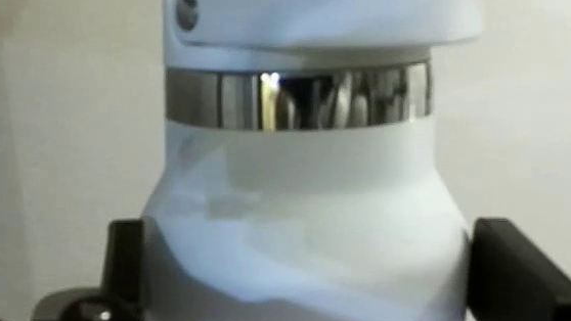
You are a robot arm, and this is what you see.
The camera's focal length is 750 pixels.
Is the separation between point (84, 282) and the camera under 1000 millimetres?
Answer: Yep.
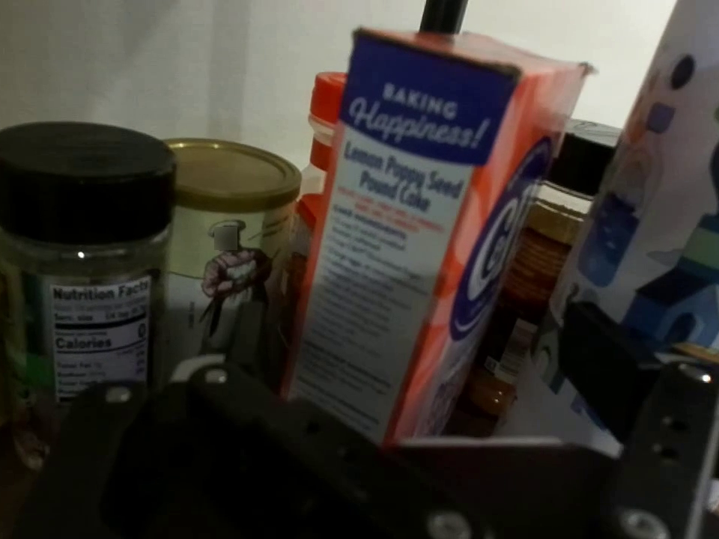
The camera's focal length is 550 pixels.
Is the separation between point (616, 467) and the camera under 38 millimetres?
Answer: Nope.
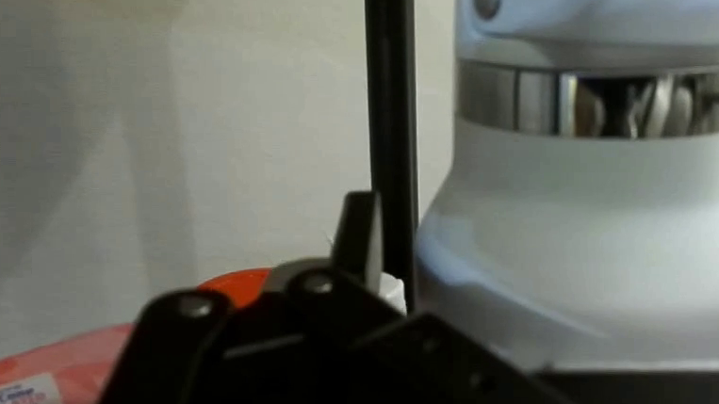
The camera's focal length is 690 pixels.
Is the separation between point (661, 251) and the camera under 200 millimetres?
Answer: Yep.
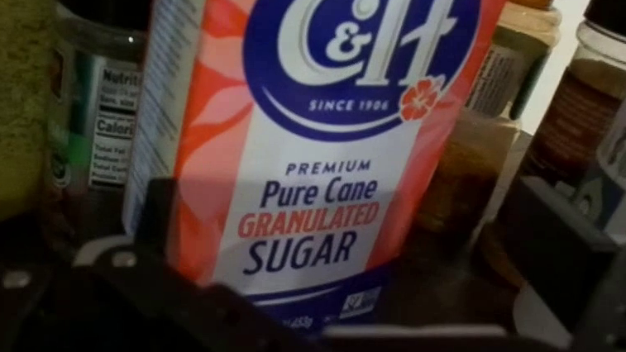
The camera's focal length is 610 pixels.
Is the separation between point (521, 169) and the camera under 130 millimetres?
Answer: Nope.
